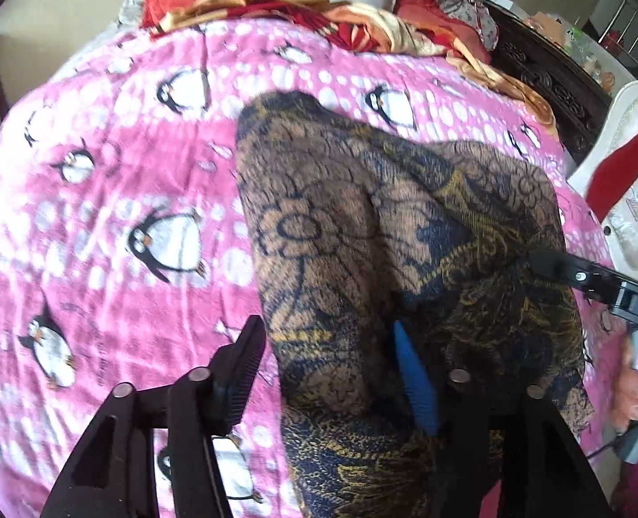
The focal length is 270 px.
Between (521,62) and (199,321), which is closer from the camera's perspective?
(199,321)

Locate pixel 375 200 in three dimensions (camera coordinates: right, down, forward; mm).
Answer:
(33, -34, 155)

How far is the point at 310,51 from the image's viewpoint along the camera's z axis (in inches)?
9.81

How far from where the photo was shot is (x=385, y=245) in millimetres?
151

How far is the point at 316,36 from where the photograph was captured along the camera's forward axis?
10.45 inches

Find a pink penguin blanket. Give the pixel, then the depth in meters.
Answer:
(108, 166), 0.167 meters

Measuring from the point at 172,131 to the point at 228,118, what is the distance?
51 millimetres

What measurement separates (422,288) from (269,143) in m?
0.128

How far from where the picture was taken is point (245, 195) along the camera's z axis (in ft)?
0.482

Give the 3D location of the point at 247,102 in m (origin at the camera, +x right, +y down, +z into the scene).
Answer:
(-0.063, -0.136, 0.205)

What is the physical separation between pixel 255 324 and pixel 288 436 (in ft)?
0.167

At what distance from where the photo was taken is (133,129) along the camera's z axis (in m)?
0.181

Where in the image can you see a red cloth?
(633,144)

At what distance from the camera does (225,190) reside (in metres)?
0.195

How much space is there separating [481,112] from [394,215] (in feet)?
0.918

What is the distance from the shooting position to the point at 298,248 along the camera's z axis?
0.125 meters

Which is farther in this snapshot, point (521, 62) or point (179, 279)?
point (521, 62)

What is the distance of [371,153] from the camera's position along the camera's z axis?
0.165 m

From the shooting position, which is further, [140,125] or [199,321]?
[140,125]
